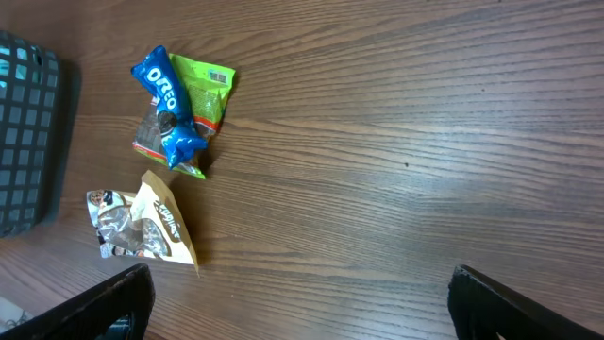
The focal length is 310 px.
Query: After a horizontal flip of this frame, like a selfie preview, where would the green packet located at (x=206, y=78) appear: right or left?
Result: right
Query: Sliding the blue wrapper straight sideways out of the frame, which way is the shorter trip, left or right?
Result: left
